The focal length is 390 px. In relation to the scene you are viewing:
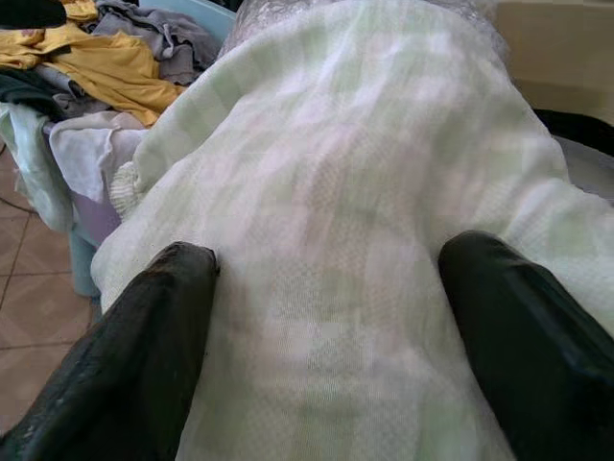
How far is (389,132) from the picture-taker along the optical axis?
10.4 centimetres

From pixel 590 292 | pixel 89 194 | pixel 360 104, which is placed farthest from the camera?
pixel 89 194

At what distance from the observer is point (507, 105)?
0.125 meters

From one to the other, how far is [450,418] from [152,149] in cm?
14.1

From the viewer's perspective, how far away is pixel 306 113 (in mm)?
121

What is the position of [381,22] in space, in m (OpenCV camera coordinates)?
(0.026, -0.072, 0.137)

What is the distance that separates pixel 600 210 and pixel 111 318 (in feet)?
0.372

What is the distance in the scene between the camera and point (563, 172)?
11.8cm

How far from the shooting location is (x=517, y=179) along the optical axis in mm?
111

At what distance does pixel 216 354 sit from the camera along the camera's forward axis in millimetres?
85

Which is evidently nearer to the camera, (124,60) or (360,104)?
(360,104)

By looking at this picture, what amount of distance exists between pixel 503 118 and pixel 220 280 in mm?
100

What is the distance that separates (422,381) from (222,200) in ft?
0.229

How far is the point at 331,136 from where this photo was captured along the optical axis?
0.105m

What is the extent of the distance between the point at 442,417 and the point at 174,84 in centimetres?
58.8

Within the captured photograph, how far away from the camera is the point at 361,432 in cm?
7.2

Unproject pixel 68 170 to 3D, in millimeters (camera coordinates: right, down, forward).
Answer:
(-294, -68, 479)

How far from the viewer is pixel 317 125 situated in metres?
0.113

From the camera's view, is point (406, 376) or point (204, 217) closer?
point (406, 376)

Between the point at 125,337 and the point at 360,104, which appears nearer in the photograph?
the point at 125,337

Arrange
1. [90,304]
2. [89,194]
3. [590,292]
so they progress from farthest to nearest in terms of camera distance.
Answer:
[90,304] > [89,194] > [590,292]

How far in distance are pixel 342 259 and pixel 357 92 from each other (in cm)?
5.8

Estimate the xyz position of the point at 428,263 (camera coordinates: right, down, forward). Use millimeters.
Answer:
(29, 9, 92)
